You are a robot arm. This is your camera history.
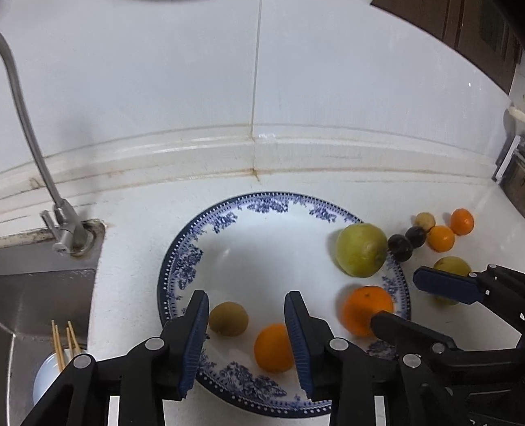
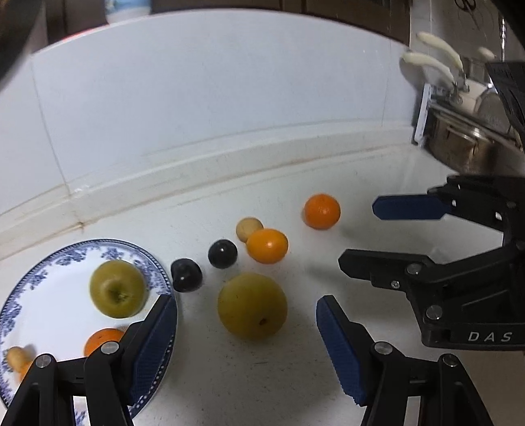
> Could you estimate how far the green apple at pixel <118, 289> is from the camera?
0.161 meters
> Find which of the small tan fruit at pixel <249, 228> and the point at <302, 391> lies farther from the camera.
the small tan fruit at pixel <249, 228>
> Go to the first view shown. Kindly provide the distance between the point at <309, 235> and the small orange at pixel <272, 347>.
0.131 meters
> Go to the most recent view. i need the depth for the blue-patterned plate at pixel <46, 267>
0.203 meters
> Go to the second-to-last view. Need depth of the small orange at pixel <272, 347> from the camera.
0.141 meters
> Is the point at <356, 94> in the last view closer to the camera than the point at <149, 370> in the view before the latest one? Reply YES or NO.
NO
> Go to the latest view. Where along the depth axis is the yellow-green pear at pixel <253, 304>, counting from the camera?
0.154 meters
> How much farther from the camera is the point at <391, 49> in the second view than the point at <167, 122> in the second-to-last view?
0.115 meters
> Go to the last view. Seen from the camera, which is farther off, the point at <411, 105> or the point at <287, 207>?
the point at <411, 105>
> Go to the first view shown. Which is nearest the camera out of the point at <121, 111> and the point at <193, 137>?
the point at <121, 111>
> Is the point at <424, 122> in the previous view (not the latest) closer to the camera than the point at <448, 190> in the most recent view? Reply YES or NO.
NO
